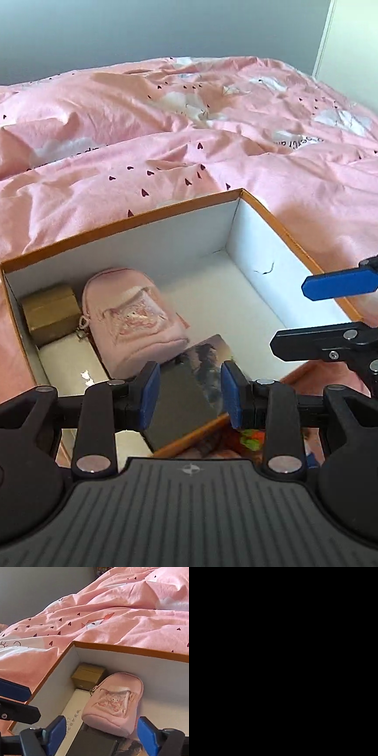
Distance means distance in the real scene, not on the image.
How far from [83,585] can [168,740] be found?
2.119m

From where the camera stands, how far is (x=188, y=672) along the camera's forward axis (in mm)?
299

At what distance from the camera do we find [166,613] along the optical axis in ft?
1.897

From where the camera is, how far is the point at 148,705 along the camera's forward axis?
1.180 feet

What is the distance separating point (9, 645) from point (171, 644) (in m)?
0.455

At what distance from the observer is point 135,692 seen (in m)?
0.327

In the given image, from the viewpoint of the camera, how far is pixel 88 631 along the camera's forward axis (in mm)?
530

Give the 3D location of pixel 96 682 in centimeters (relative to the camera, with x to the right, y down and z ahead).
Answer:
(0.4, 4.0, 36.3)

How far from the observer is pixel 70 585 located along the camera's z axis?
73.32 inches

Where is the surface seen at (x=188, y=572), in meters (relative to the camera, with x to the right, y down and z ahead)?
(0.317, -0.315, 0.560)

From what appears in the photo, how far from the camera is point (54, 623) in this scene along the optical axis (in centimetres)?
64.4

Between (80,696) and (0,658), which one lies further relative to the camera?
(0,658)

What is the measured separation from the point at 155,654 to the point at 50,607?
540 mm

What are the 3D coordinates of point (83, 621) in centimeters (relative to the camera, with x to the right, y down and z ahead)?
(-3.7, -13.2, 62.6)

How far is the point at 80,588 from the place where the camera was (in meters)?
1.988

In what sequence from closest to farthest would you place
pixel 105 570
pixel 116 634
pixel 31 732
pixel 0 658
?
pixel 31 732
pixel 0 658
pixel 116 634
pixel 105 570

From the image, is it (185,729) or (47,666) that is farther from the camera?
(47,666)

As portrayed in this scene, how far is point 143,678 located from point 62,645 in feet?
0.922

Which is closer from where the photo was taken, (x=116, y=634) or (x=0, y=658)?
(x=0, y=658)

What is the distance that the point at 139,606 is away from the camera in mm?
640

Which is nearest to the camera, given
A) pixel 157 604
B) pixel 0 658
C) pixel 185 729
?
pixel 185 729

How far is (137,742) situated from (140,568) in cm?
88.6

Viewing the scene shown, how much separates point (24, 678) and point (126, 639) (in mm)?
261
